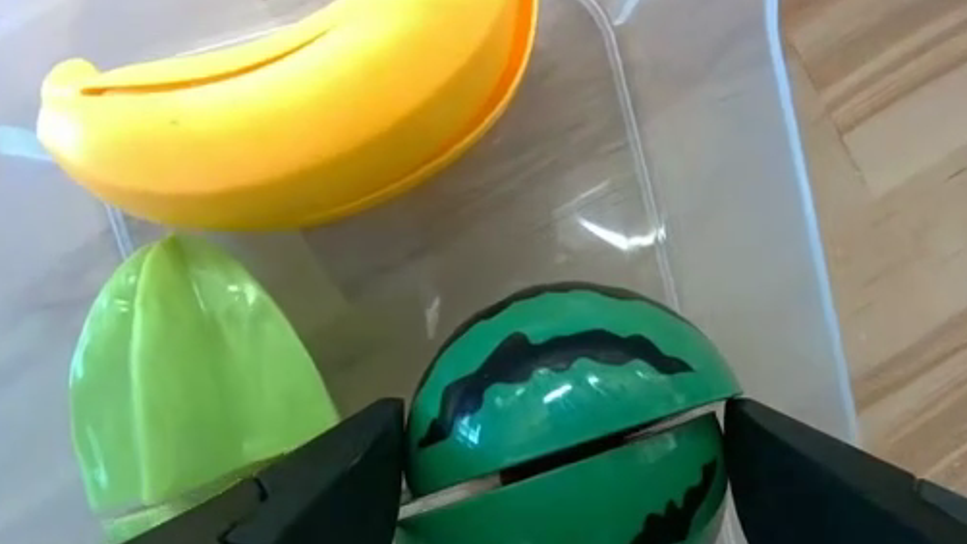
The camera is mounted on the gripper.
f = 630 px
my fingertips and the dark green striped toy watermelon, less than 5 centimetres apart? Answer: yes
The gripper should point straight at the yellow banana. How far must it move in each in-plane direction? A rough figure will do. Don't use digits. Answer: left five centimetres, up five centimetres
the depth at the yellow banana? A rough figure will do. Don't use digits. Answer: ten centimetres
